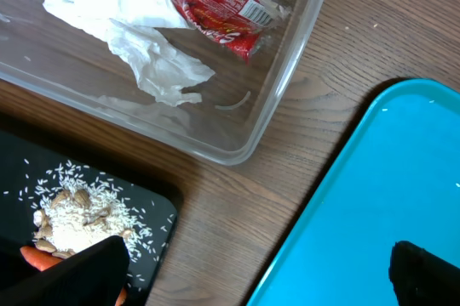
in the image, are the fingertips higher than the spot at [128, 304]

yes

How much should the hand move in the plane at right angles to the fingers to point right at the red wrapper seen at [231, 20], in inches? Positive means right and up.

-0.9, +2.8

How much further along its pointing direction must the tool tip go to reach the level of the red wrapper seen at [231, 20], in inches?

7.1

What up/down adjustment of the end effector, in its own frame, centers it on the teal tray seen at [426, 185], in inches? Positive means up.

-3.4

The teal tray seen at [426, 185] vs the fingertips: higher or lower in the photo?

higher

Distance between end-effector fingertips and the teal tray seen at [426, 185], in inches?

10.4

